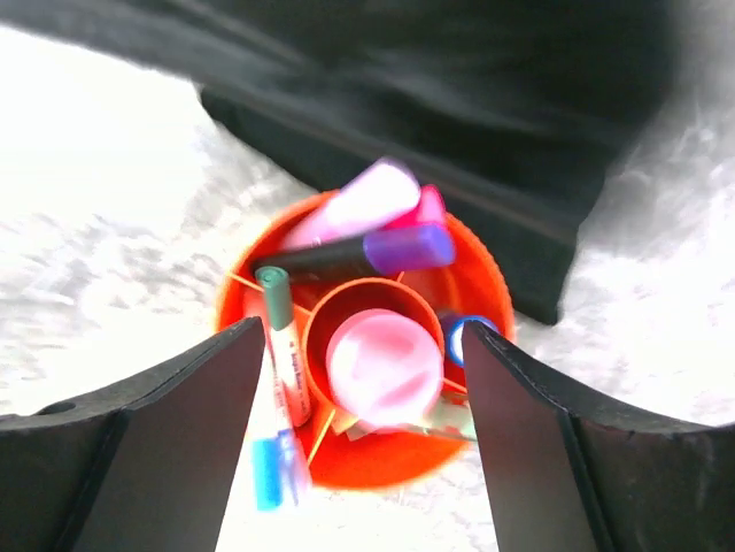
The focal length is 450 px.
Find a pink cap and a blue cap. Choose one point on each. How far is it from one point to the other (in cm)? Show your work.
Pink cap: at (384, 361), depth: about 16.7 cm
Blue cap: at (267, 449), depth: about 20.1 cm
Gap in the image plane: about 6.9 cm
Depth gap = 20.1 - 16.7 = 3.4 cm
Total distance = sqrt(gap in the image plane^2 + depth gap^2) = sqrt(6.9^2 + 3.4^2) = 7.7 cm
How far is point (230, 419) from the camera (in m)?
0.12
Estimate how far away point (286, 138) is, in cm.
29.2
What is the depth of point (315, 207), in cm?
22.3
